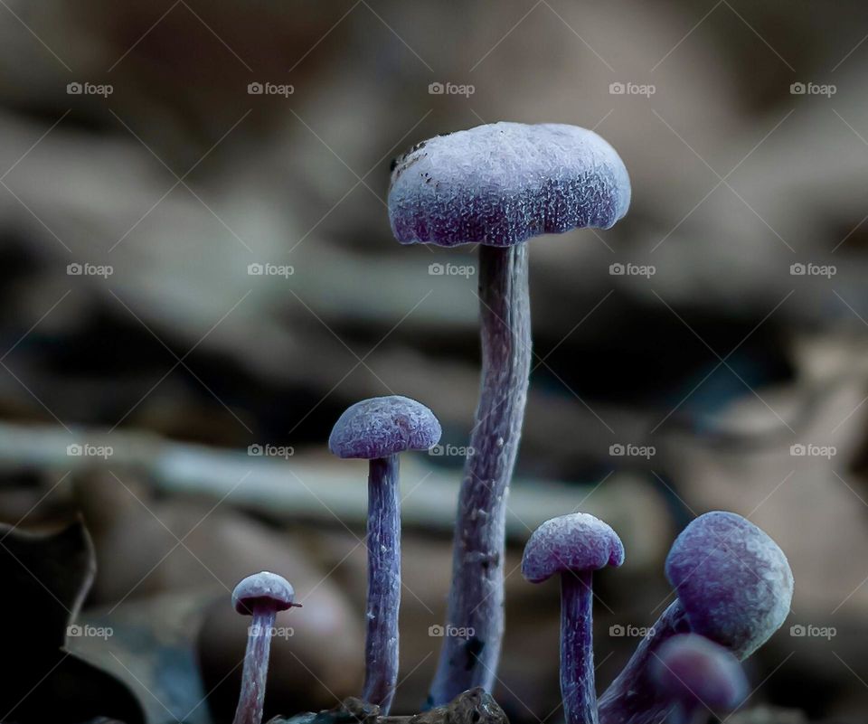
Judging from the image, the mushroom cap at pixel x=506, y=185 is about 2.4 centimeters long.
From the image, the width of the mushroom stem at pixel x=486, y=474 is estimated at 0.5 centimeters.
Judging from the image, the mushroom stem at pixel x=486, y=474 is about 5.2 centimeters long.
